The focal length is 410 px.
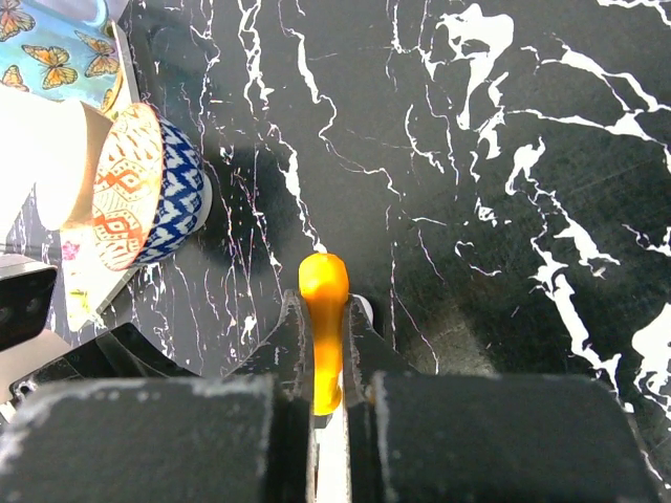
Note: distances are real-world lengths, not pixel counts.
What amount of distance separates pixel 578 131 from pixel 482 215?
0.046 metres

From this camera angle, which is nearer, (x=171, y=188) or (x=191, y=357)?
(x=171, y=188)

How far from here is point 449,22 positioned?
7.48 inches

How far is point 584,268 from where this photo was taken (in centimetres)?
14.7

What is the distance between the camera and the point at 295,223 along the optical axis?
0.248m

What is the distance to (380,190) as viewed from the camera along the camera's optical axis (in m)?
0.209

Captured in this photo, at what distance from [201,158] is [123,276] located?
0.147 meters

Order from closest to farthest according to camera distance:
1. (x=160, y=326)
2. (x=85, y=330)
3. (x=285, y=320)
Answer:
1. (x=285, y=320)
2. (x=160, y=326)
3. (x=85, y=330)

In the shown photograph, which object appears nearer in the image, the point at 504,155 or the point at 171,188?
the point at 504,155

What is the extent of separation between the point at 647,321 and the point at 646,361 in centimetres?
1.3

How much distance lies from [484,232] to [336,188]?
8.9cm

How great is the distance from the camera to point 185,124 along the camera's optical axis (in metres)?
0.348

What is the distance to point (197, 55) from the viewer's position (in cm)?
34.3

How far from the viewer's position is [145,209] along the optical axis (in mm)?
335

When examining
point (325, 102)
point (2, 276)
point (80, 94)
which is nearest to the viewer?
point (2, 276)

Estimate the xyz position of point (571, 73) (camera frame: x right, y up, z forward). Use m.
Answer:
(0.088, 0.069, 0.154)

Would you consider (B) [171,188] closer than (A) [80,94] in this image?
Yes

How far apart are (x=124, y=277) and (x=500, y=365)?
0.349 meters

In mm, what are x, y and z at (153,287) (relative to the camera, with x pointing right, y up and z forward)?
(-165, -28, 362)

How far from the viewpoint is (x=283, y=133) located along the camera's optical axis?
0.858 feet

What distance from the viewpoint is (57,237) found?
0.558 metres

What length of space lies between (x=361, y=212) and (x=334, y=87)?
78 millimetres

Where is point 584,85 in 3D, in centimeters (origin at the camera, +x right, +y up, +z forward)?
(9.1, 6.4, 15.1)
